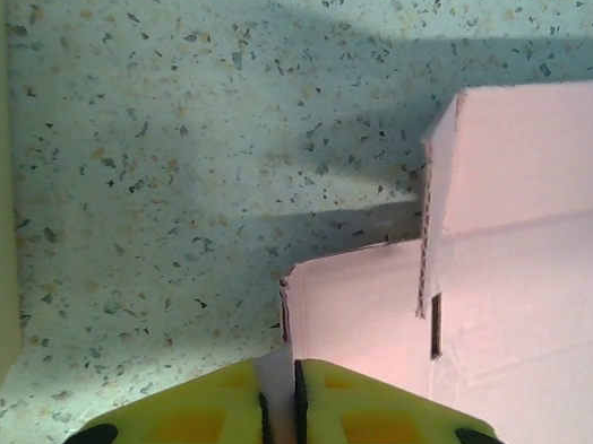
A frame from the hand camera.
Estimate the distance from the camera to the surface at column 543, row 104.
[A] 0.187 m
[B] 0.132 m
[B]
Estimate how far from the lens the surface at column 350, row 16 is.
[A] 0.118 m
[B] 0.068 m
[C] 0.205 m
[A]
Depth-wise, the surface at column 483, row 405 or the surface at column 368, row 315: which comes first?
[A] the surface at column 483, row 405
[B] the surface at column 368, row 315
[B]
